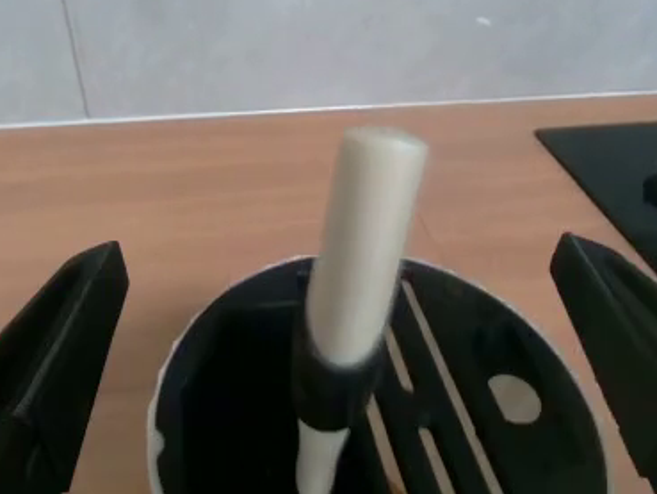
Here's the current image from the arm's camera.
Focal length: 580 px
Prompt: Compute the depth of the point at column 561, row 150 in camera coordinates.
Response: 66.6 centimetres

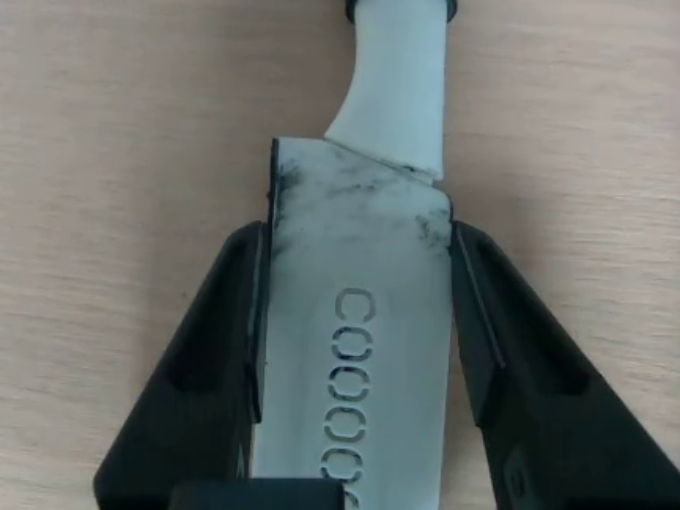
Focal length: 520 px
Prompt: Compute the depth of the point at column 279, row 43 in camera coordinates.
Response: 13.9 centimetres

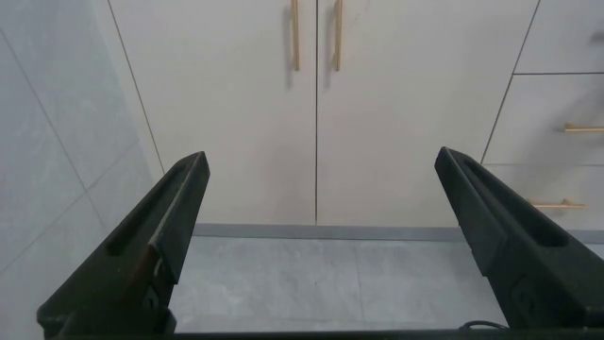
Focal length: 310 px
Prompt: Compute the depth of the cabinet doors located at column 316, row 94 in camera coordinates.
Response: 66.9 centimetres

